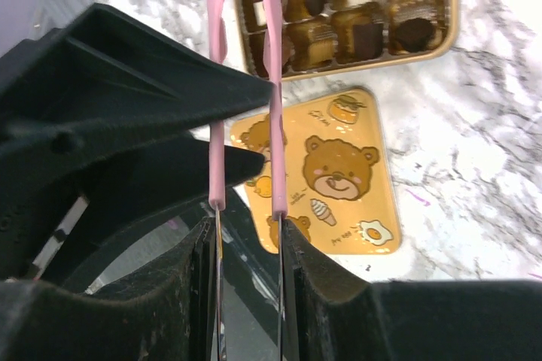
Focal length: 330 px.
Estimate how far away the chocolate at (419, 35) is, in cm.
24.5
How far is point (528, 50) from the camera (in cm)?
25.3
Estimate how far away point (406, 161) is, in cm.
32.6
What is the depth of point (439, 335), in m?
0.03
